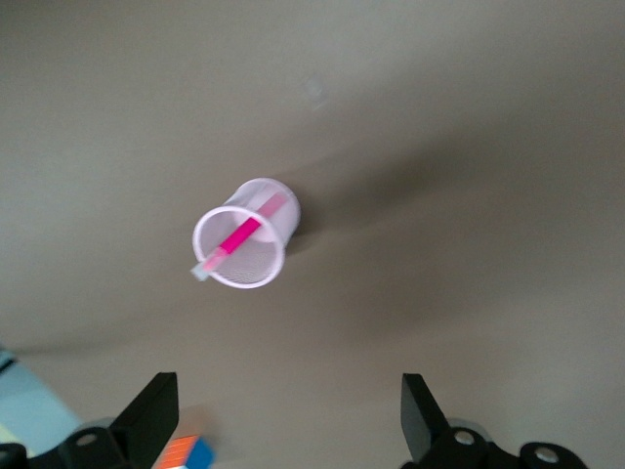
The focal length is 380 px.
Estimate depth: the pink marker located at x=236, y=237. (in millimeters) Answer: 393mm
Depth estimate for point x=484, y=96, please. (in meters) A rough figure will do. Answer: 0.36m
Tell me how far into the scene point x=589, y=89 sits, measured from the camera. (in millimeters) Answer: 340mm
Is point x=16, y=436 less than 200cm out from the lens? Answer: yes
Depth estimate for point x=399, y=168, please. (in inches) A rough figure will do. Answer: 16in
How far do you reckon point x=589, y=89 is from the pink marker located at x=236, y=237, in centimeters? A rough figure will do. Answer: 36cm
